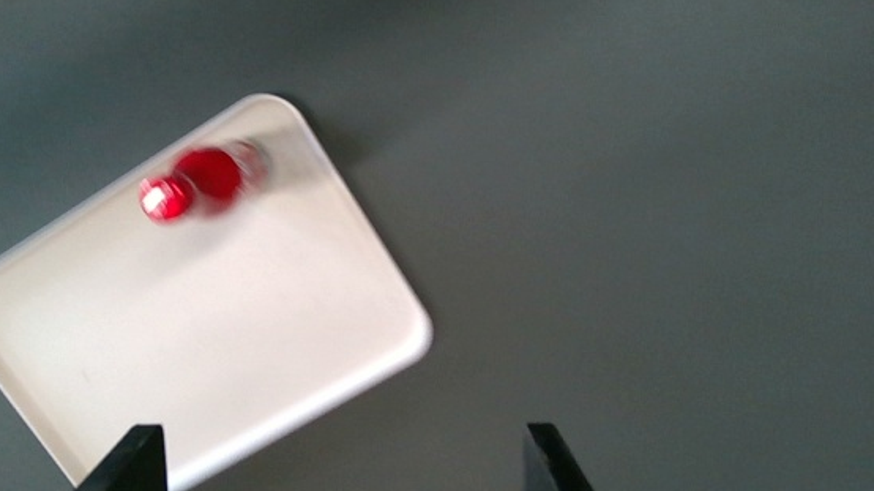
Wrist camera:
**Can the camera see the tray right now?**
yes

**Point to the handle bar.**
not visible

